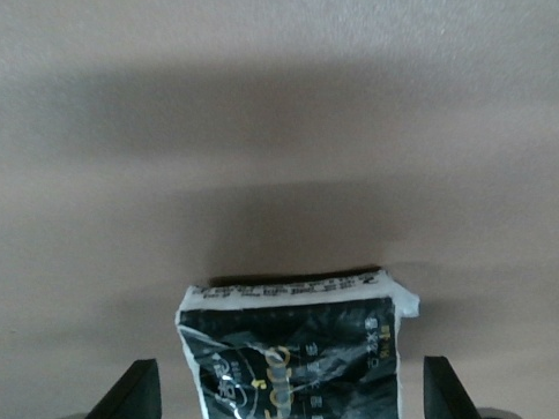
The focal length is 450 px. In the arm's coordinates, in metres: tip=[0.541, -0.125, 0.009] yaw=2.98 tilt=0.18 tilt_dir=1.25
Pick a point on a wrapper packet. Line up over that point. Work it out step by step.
Wrapper packet: pixel (292, 369)
Where the gripper would land: (292, 366)
Error right in the image ≈ 0.002 m
Error up in the image ≈ 0.009 m
Image right, in the arm's axes = (cos(yaw), sin(yaw)) = (cos(2.98), sin(2.98)) = (-0.987, 0.161)
Image up, in the arm's axes = (-sin(yaw), cos(yaw)) = (-0.161, -0.987)
Move = error right * image right + error up * image up = 0.002 * (-0.987, 0.161) + 0.009 * (-0.161, -0.987) = (-0.003, -0.009) m
Target = tip + move = (0.541, -0.125) + (-0.003, -0.009) = (0.538, -0.134) m
Length of the move = sqrt((-0.003)^2 + (-0.009)^2) = 0.009 m
Lined up before moving (within 0.02 m)? 0.009 < 0.02, so yes
